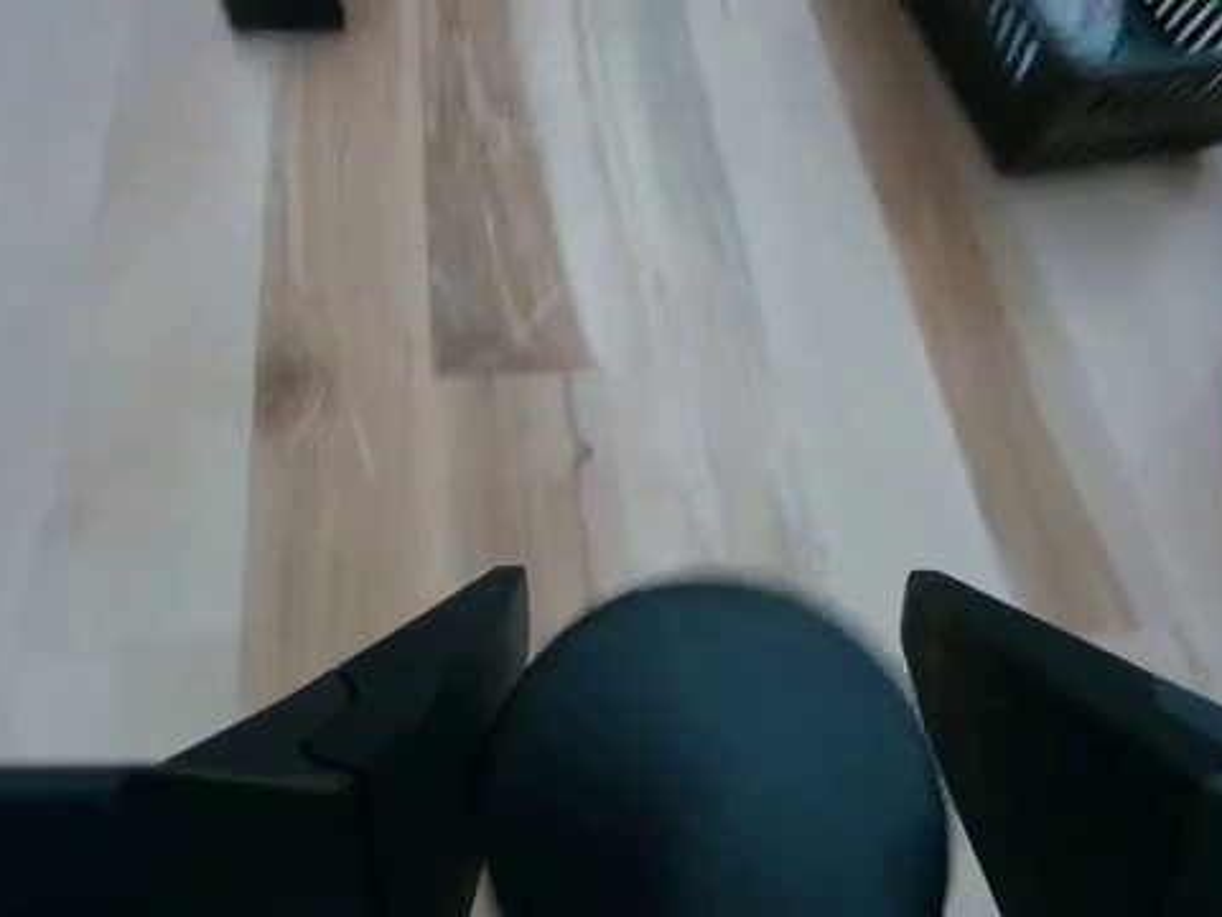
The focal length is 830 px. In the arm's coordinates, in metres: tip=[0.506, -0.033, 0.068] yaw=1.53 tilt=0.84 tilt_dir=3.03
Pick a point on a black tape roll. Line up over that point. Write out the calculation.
Black tape roll: pixel (714, 747)
Spot straight below the gripper: (659, 717)
Offset right in the picture: about -0.006 m, after correcting for the viewing angle (in raw pixels, the point is right of the landing spot)
Offset up in the picture: about -0.022 m
Picture right, in the arm's axes = (cos(yaw), sin(yaw)) = (cos(1.53), sin(1.53)) = (0.041, 0.999)
Picture up, in the arm's axes = (-sin(yaw), cos(yaw)) = (-0.999, 0.041)
Move = offset right * picture right + offset up * picture up = -0.006 * (0.041, 0.999) + (-0.022) * (-0.999, 0.041) = (0.022, -0.007) m
Goal = tip + move = (0.506, -0.033) + (0.022, -0.007) = (0.528, -0.040) m
Length of the move = sqrt(0.022^2 + (-0.007)^2) = 0.023 m
Lined up already (within 0.02 m)? 0.023 >= 0.02, so no
